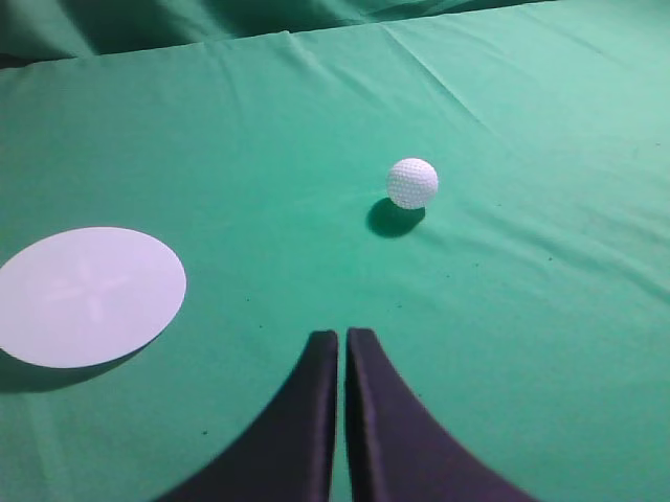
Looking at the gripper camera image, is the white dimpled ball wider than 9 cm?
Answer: No.
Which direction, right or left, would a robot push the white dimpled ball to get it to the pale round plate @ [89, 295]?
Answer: Left.
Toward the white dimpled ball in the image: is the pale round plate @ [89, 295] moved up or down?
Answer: Up.
